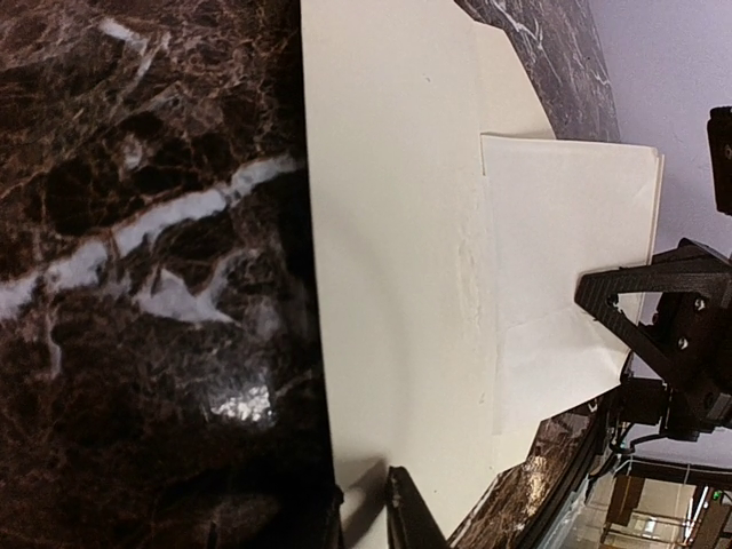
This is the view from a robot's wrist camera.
Need depth of the surface at column 168, row 154 from the camera. Answer in cm.
6.7 cm
What depth does the camera see the surface at column 558, row 127 at in cm?
23.3 cm
How far off is the surface at column 519, row 311 from whoever took this picture in cm?
16.1 cm
Find which of the surface at column 190, row 61 and the surface at column 483, row 459 lies farther from the camera.
the surface at column 483, row 459
For the surface at column 357, row 232 and the surface at column 517, row 356, which is farther from the camera?
the surface at column 517, row 356
